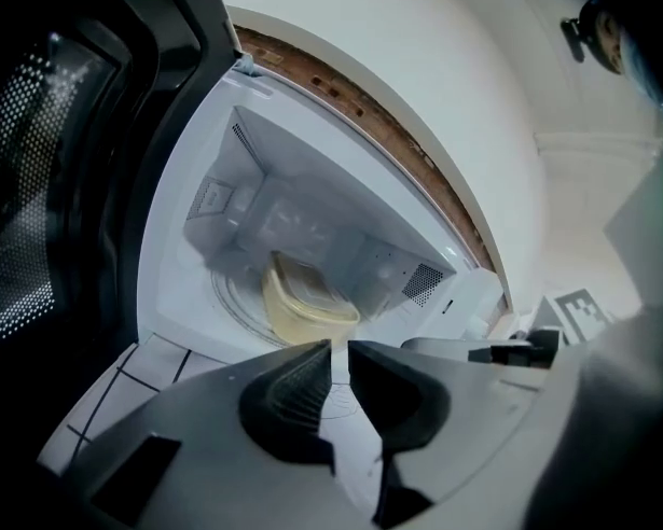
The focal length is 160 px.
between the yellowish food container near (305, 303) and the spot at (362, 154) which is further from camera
the yellowish food container near (305, 303)
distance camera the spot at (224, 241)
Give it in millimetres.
about 284 millimetres
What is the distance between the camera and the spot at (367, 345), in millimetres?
about 87 millimetres
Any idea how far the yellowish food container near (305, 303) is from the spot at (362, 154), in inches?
about 5.8 inches
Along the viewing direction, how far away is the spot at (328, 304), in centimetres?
about 19.6 centimetres
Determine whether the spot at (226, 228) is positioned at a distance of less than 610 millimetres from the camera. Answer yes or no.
yes
